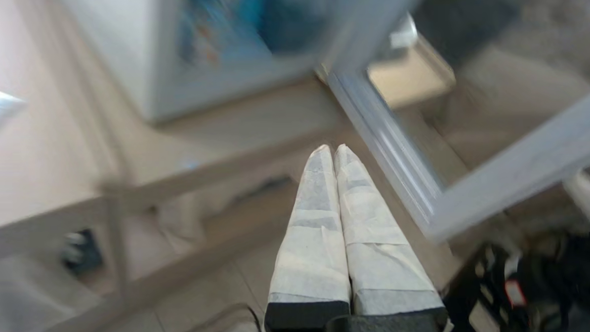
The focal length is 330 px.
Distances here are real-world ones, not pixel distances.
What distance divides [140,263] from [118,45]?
0.604 metres

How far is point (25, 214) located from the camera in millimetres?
374

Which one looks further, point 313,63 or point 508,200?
point 313,63

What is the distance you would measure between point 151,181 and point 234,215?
55.1 centimetres

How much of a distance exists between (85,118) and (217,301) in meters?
0.968

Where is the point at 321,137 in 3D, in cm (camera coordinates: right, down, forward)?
(5.1, -5.5, 63.3)

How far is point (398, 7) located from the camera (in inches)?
19.57

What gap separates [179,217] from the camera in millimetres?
856

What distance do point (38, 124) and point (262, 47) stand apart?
0.355 metres

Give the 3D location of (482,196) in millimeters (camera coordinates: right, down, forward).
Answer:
(252, 40, 429)

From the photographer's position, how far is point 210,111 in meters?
0.555

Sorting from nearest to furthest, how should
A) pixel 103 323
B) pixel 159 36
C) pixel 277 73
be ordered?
pixel 159 36 → pixel 277 73 → pixel 103 323

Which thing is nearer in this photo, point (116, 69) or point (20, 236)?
point (20, 236)

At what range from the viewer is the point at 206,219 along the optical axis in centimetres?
88.6

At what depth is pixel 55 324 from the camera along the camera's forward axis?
69.4cm

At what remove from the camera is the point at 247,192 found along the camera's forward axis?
929mm

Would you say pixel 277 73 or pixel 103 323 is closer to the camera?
pixel 277 73

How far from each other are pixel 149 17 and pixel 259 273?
1.164 meters

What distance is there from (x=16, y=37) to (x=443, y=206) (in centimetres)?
69.3

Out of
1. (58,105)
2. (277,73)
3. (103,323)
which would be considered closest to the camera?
(58,105)

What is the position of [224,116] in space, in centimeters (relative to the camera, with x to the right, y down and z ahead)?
(-11.9, -8.4, 56.2)

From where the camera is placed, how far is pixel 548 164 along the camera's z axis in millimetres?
357

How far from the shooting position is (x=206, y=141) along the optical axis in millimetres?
523
